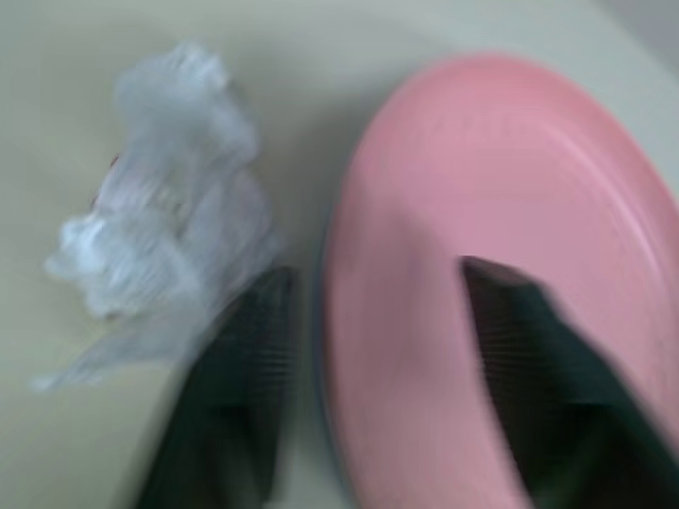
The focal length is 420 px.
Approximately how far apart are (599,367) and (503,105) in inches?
5.53

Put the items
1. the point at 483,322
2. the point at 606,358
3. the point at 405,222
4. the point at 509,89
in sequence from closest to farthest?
the point at 606,358
the point at 483,322
the point at 405,222
the point at 509,89

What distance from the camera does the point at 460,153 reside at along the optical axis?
16.2 cm

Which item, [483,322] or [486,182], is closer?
[483,322]

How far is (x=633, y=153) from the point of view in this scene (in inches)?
8.02

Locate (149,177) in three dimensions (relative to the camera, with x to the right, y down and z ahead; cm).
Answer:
(-4.5, -1.9, 10.1)

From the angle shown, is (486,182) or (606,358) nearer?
(606,358)

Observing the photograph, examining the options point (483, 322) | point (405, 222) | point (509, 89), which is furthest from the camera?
point (509, 89)

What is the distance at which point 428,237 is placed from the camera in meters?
0.14

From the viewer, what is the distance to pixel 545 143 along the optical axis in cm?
18.8

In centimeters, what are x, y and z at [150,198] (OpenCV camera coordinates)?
(-4.4, -1.3, 9.9)

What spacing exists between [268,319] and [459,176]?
11.4 centimetres

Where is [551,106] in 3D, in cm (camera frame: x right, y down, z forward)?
(9.8, -6.7, 18.7)

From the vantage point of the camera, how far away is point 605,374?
0.210ft

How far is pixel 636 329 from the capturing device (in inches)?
7.52

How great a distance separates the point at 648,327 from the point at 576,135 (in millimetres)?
96

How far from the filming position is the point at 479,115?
16.8cm

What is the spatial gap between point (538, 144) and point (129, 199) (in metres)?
0.17

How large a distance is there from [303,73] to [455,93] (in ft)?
0.19

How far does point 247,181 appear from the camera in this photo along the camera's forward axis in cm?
11.7

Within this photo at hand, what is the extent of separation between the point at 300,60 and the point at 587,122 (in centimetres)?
13.7

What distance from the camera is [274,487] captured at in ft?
0.24

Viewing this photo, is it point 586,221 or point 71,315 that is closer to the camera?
point 71,315
